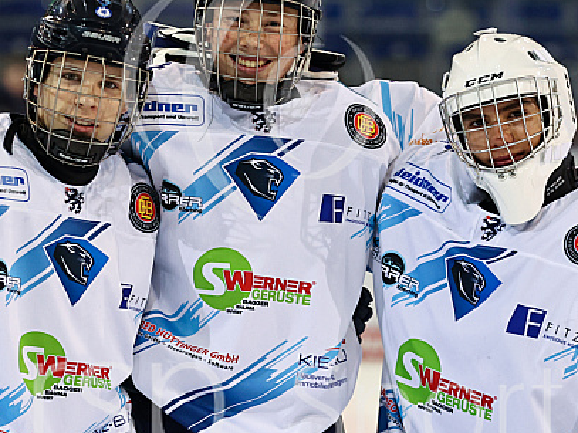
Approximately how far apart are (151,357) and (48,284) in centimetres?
55

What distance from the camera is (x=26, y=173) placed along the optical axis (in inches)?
157

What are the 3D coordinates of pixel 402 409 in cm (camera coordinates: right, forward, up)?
(22, 414, -37)

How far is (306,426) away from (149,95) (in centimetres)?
76

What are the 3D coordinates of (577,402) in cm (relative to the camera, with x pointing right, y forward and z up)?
(50, 379, -32)

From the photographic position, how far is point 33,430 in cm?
392

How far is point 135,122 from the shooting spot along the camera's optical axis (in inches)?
171

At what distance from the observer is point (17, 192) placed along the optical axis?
156 inches

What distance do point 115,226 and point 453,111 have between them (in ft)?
2.24

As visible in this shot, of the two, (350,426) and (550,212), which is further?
(350,426)

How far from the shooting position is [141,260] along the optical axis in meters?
4.17

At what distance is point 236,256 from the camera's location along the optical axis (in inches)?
171

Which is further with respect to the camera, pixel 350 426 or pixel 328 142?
pixel 350 426

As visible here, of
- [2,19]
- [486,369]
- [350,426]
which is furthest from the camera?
[2,19]

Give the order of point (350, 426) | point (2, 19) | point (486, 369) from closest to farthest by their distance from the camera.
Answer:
point (486, 369) → point (350, 426) → point (2, 19)

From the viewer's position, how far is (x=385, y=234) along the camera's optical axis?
4261 mm

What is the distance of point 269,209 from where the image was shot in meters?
4.37

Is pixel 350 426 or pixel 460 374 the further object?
pixel 350 426

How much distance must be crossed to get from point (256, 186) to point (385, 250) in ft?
1.02

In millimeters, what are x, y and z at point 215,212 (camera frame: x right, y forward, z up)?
(-147, 4358, 8)

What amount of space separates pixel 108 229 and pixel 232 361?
43 centimetres

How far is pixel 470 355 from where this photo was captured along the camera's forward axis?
3.91 m

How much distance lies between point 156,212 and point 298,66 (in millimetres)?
409
